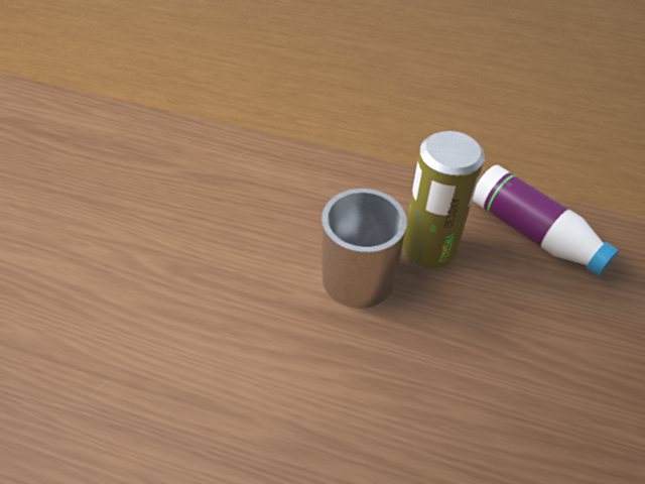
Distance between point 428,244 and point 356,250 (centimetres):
10
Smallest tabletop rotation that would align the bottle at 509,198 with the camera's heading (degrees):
44
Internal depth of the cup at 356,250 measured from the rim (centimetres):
8
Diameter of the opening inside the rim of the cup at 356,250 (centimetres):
6
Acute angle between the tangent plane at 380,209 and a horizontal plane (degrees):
90
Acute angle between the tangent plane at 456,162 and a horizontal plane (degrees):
2
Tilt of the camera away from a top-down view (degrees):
40
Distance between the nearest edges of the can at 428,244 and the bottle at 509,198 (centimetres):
5
